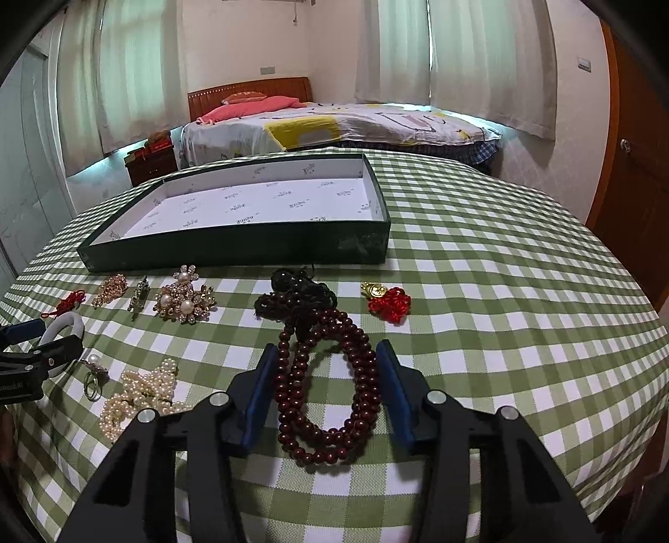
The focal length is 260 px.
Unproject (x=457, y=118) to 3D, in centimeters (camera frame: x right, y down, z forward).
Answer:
(80.0, -102.6, 116.3)

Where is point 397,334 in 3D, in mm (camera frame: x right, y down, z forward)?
(40, 27, 137)

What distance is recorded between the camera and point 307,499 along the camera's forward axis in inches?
2.90

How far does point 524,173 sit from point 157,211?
1.769 meters

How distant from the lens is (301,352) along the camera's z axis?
12.1cm

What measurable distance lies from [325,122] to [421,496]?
0.771 meters

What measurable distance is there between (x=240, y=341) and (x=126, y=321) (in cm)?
10.4

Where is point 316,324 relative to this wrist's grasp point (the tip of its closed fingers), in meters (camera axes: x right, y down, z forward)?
(-0.006, -0.017, 0.004)

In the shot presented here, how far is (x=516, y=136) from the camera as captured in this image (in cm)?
102.5

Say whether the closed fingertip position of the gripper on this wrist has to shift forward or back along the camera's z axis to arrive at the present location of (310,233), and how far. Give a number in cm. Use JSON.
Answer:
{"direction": "forward", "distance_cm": 3.8}

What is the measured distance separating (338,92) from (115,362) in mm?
2810

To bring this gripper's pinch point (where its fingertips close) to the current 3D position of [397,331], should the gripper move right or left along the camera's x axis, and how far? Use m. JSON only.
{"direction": "right", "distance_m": 0.038}

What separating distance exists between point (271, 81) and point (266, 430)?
3.055 metres

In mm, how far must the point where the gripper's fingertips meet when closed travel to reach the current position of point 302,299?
36

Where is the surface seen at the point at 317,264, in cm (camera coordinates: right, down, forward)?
(-0.6, -1.6, 18.8)

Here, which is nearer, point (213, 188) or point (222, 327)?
point (222, 327)

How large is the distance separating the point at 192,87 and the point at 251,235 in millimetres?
2736

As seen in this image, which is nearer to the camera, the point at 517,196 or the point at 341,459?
the point at 341,459

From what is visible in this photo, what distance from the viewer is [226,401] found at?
0.071 m

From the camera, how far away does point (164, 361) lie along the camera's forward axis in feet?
0.398

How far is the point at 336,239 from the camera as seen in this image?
0.170 meters

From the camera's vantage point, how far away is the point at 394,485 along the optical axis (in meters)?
0.076

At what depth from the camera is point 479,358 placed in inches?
4.66

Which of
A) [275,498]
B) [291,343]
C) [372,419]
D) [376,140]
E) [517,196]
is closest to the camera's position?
[275,498]

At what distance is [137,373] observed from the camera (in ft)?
0.362

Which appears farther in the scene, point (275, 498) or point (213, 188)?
point (213, 188)

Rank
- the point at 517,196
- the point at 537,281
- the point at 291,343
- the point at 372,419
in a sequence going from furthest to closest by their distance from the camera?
1. the point at 517,196
2. the point at 537,281
3. the point at 291,343
4. the point at 372,419
